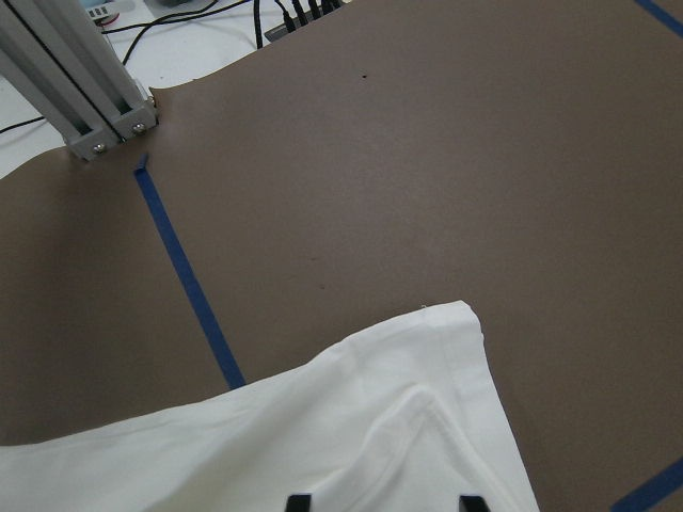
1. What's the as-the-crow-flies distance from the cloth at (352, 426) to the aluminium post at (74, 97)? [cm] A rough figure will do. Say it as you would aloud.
twenty-eight centimetres
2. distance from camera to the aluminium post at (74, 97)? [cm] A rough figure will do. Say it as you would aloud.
thirty-three centimetres
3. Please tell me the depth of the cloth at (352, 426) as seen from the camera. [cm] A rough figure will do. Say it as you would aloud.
twenty-eight centimetres
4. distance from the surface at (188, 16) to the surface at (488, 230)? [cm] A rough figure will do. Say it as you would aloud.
forty-eight centimetres
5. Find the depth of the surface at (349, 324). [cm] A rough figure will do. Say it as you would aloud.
thirty centimetres
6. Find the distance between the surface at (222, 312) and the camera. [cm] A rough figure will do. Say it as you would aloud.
thirty-two centimetres
